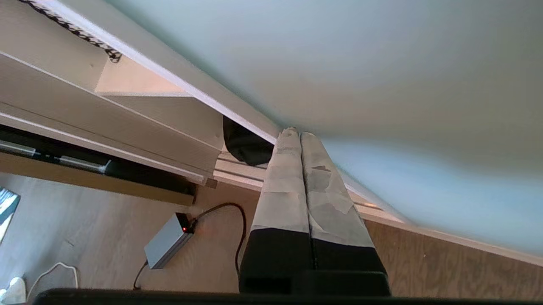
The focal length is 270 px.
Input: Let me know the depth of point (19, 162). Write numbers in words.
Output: Sixty-five centimetres
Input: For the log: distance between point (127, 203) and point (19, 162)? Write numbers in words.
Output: Seventy-five centimetres
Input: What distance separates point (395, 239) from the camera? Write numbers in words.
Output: Seventy-one centimetres
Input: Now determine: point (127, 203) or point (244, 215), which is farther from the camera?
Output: Point (127, 203)
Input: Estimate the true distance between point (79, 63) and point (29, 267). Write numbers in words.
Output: One hundred seventy-seven centimetres
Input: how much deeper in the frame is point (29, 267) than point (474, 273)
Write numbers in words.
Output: One hundred eight centimetres
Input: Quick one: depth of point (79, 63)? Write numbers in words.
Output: Sixty-two centimetres
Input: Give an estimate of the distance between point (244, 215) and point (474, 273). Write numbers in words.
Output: Sixty-six centimetres
